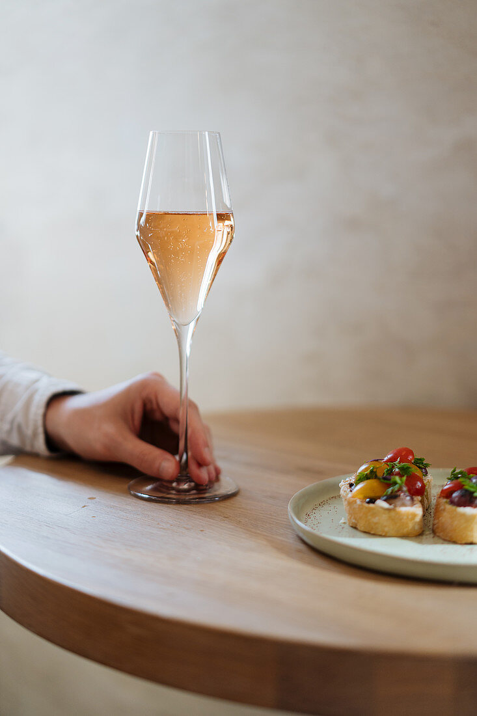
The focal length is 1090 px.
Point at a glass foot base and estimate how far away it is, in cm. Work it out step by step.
Location: (182, 491)
Edges: (127, 487), (237, 491)
Span in pixels = sqrt((237 - 127)^2 + (491 - 487)^2) = 110 px
Real span ≈ 7.3 cm
Distance = focal length * real span / span in pixels = 1090 * 7.3 / 110 = 72.3 cm
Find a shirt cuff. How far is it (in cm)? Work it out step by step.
Location: (41, 412)
Edges: (35, 452), (57, 379)
Span in pixels = sqrt((57 - 35)^2 + (452 - 379)^2) = 76 px
Real span ≈ 5.9 cm
Distance = focal length * real span / span in pixels = 1090 * 5.9 / 76 = 84.6 cm
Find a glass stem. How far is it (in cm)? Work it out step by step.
Location: (185, 377)
Edges: (182, 478), (185, 326)
Span in pixels = sqrt((185 - 182)^2 + (478 - 326)^2) = 152 px
Real span ≈ 10.1 cm
Distance = focal length * real span / span in pixels = 1090 * 10.1 / 152 = 72.4 cm
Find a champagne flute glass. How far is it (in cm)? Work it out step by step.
Location: (183, 266)
Edges: (183, 501), (185, 131)
Span in pixels = sqrt((185 - 183)^2 + (501 - 131)^2) = 370 px
Real span ≈ 23.5 cm
Distance = focal length * real span / span in pixels = 1090 * 23.5 / 370 = 69.2 cm
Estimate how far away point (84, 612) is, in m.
0.556
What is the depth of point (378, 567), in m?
0.577
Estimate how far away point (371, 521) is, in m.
0.614
